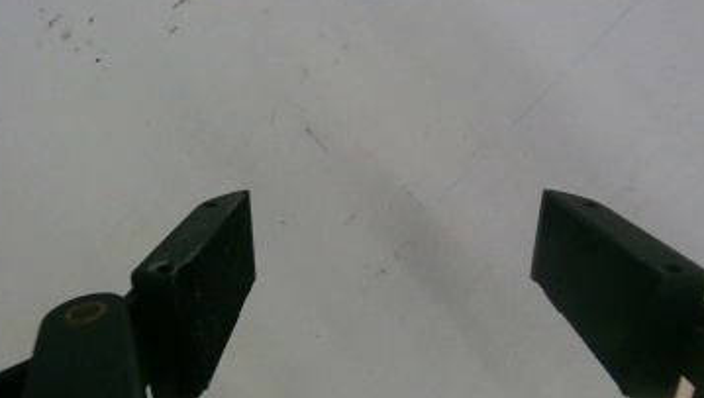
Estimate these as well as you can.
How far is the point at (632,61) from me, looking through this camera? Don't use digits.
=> eighteen centimetres
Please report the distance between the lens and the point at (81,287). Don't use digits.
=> twenty centimetres
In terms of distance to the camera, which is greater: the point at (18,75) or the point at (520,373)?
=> the point at (18,75)
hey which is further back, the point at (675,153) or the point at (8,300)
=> the point at (8,300)
